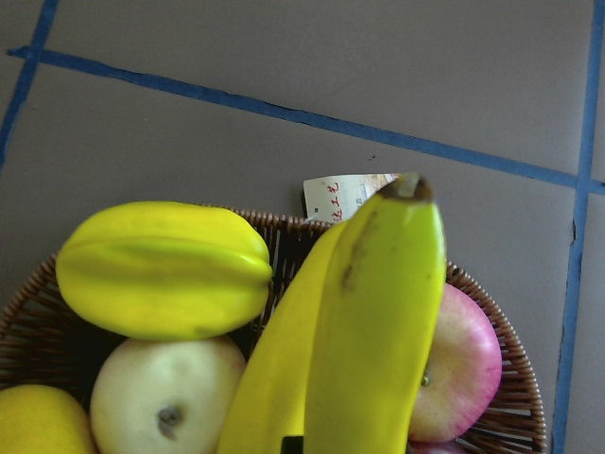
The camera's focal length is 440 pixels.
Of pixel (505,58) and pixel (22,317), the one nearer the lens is pixel (22,317).
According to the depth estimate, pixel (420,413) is twenty-one centimetres from the camera.
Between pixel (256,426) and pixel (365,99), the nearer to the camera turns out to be pixel (256,426).
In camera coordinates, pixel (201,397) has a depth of twenty centimetres.
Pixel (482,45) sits thirty-three centimetres from the camera.
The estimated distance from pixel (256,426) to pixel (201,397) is five centimetres.
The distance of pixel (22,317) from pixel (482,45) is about thirty-six centimetres.
